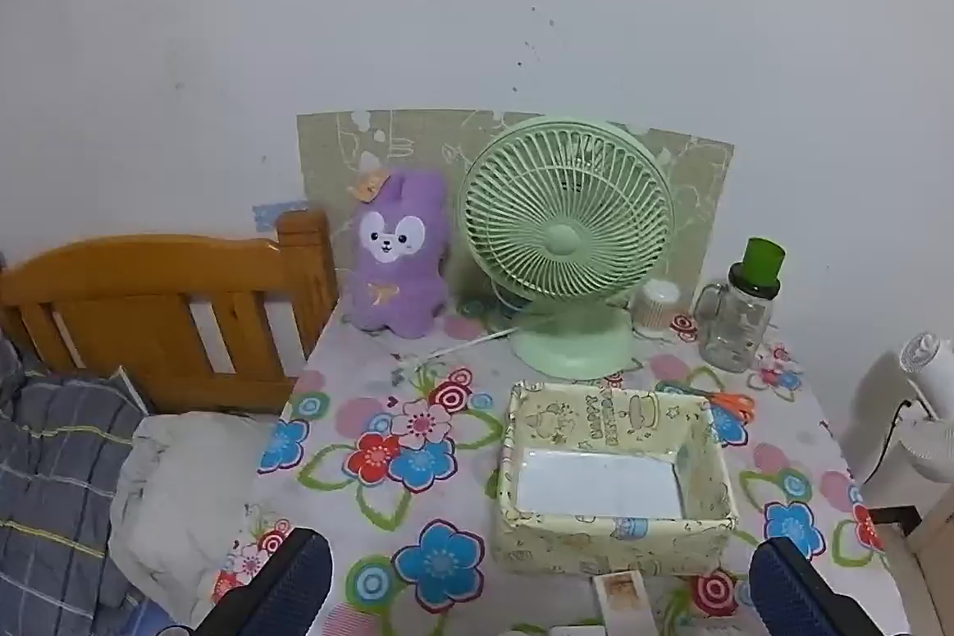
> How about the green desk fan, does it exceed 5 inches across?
yes
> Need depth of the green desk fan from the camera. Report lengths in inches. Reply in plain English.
Estimated at 17.4 inches.
